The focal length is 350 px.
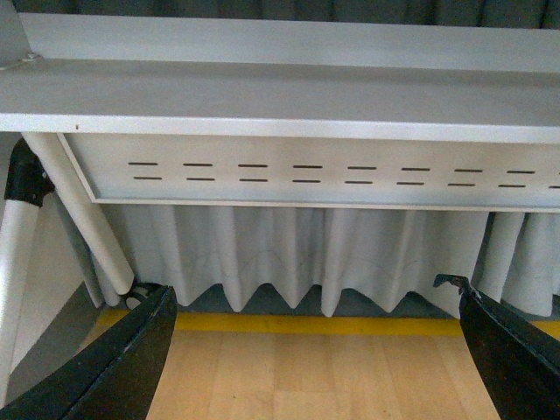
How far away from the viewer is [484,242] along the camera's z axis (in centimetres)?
72.1

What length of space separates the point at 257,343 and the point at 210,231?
26.6 centimetres

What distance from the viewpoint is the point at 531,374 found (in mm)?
72

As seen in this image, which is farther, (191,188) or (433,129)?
(191,188)

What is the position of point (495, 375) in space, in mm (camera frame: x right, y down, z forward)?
(51, 38, 81)

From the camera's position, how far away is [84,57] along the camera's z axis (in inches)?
21.06

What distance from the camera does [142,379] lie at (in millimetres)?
80

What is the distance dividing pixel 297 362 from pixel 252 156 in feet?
1.471

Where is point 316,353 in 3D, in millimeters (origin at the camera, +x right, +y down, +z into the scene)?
(78, 295, 745)

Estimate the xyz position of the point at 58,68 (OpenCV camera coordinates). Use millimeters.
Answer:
(-326, -215, 508)

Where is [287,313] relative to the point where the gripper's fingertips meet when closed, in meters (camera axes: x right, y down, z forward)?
(0.010, 0.216, 0.739)

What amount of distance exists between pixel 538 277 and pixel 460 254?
0.565 ft

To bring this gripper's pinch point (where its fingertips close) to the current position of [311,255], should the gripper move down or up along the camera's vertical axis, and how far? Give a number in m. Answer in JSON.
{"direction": "down", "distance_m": 0.069}

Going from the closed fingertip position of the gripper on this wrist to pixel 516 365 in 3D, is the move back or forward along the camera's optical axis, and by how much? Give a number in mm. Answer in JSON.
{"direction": "back", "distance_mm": 26}

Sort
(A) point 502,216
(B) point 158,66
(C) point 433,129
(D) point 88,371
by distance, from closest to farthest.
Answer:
(D) point 88,371 → (C) point 433,129 → (B) point 158,66 → (A) point 502,216

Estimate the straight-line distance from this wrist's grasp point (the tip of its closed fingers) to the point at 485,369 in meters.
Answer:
0.049

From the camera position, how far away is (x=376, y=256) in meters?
0.778

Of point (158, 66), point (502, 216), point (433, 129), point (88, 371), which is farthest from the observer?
point (502, 216)

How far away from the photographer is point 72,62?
524mm

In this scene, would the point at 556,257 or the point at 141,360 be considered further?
the point at 556,257

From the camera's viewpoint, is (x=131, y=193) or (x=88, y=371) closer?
(x=88, y=371)

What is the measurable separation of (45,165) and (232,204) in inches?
10.96

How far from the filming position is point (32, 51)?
53.8cm

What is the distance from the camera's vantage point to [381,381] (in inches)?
27.38

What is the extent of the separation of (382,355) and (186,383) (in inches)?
16.10

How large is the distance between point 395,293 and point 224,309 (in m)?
0.397

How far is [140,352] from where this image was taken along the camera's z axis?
3.09 inches
